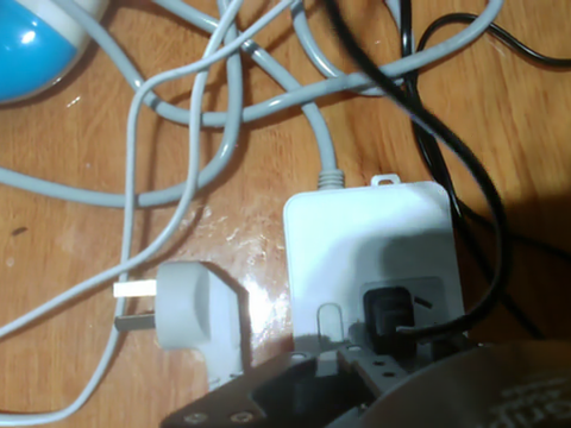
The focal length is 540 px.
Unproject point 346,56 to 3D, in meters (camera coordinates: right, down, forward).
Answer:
(0.030, -0.077, 0.263)

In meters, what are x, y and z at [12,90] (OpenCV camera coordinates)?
(-0.122, -0.055, 0.249)

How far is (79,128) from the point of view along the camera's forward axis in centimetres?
26.1

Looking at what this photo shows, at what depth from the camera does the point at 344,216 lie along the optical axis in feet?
0.720

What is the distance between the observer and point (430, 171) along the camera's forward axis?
25.2 cm

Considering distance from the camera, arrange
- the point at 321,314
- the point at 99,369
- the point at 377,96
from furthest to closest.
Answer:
1. the point at 377,96
2. the point at 99,369
3. the point at 321,314

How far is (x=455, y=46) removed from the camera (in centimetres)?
25.0

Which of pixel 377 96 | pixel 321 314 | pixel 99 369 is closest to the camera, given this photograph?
pixel 321 314

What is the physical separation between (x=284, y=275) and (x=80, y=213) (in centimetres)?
9.9

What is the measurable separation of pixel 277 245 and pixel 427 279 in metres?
0.072

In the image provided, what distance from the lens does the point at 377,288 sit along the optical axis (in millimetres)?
208

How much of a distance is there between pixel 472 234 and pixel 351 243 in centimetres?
6.6

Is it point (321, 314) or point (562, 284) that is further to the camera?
point (562, 284)

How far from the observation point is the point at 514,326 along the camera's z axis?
0.786ft

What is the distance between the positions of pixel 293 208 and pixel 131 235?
0.071m

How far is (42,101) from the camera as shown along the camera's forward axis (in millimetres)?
263

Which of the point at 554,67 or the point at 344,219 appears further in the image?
the point at 554,67

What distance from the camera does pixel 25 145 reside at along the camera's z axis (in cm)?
26.1

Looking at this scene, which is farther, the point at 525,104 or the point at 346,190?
the point at 525,104

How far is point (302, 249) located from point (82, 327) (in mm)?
109

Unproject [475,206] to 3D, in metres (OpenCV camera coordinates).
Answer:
(0.089, -0.004, 0.250)

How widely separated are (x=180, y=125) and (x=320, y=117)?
0.220 feet

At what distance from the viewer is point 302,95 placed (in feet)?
0.786
